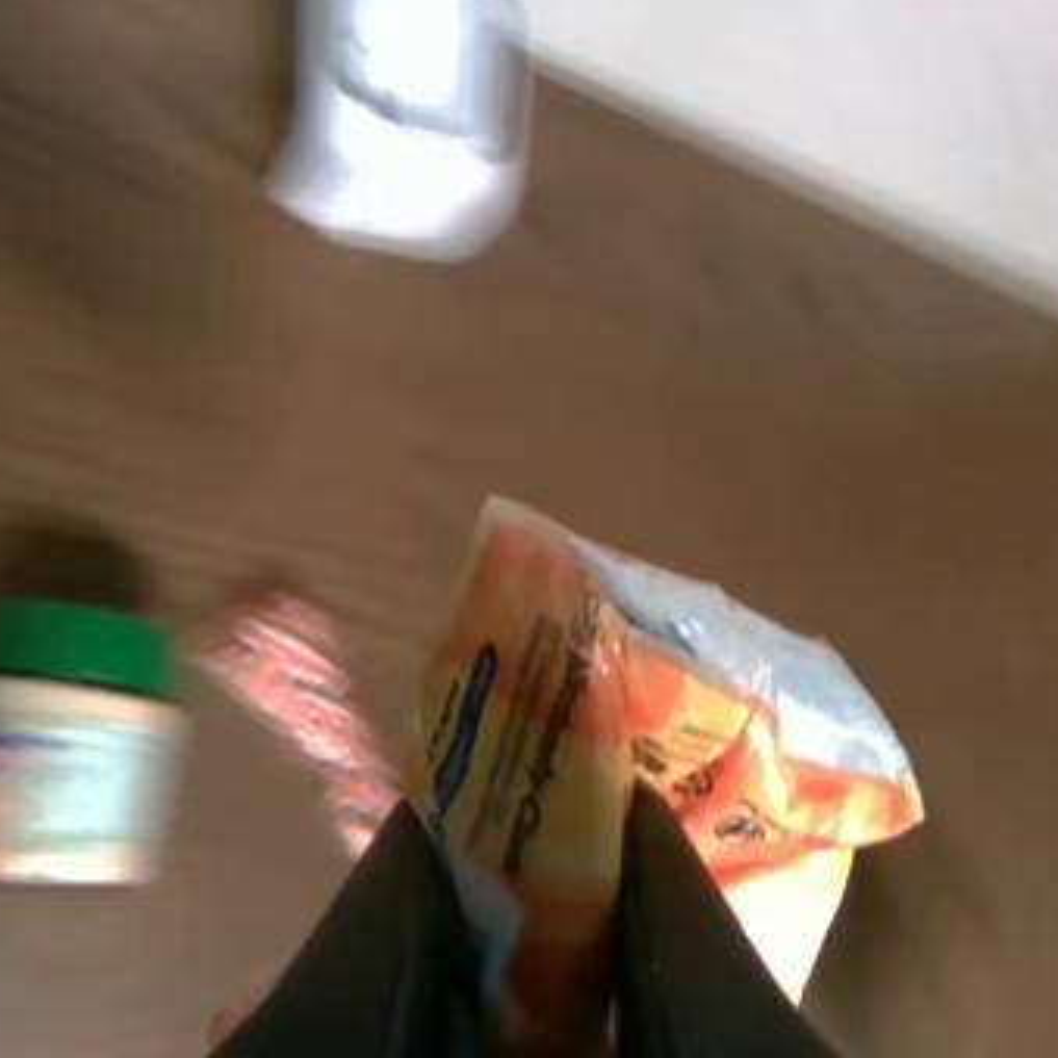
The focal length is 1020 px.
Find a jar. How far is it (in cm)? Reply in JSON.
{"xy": [57, 731], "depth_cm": 30.4}
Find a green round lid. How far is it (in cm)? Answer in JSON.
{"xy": [45, 638], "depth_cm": 31.4}
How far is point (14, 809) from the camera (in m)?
0.295
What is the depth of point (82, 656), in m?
0.314
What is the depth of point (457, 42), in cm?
45.5
